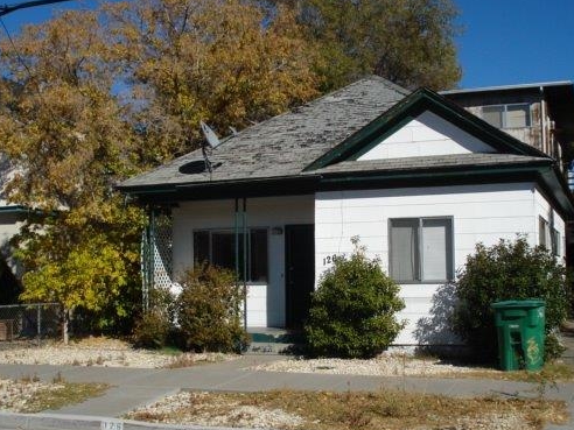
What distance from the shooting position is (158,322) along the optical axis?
15899 mm

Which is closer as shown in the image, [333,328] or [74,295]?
[333,328]

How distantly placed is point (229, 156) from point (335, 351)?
570 centimetres

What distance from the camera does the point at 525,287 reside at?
1269cm

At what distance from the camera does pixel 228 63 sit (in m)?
22.4

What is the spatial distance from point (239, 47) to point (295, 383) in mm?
13309

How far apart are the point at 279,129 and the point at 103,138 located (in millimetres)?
4138

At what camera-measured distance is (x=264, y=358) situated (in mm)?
14963

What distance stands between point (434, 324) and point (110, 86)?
39.2ft

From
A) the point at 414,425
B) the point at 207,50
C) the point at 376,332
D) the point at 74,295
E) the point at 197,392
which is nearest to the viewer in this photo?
the point at 414,425

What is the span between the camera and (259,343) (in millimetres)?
15752

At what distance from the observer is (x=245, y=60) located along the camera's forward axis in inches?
884

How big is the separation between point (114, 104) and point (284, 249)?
616cm

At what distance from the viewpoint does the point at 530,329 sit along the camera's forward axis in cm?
1196

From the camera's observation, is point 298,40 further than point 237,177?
Yes

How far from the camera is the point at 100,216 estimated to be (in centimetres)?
1743

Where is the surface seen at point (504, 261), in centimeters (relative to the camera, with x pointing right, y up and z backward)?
(356, -76, -1302)

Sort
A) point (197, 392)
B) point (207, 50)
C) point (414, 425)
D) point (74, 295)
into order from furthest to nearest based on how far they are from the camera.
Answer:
point (207, 50) > point (74, 295) > point (197, 392) > point (414, 425)

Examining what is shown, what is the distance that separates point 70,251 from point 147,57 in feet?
25.3

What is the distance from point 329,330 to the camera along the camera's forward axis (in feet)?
46.0

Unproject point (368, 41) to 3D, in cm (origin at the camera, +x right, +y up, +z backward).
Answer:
(342, 732, -3390)

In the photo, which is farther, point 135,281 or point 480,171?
point 135,281

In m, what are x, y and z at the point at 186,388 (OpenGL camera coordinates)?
(-1.48, -2.55, -11.76)
